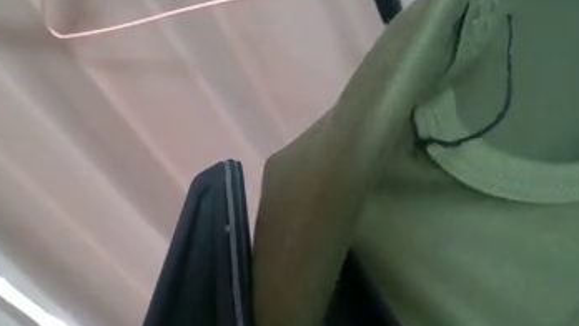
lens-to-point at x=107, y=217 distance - 722 mm
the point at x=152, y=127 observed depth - 744 mm
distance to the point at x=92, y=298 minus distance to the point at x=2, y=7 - 156 mm
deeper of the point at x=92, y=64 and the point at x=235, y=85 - The point at x=235, y=85
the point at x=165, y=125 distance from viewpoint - 750 mm
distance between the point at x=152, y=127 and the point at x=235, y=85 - 132 mm
